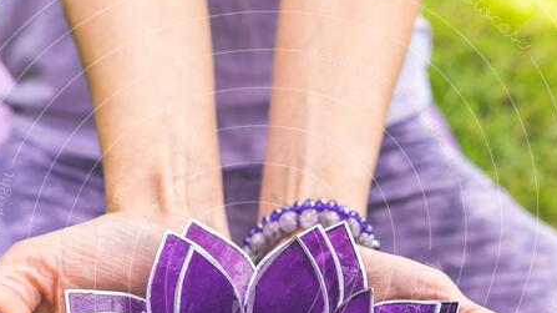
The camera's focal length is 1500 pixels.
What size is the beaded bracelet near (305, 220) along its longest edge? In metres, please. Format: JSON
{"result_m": 0.057}
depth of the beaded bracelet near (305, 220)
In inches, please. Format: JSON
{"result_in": 28.6}
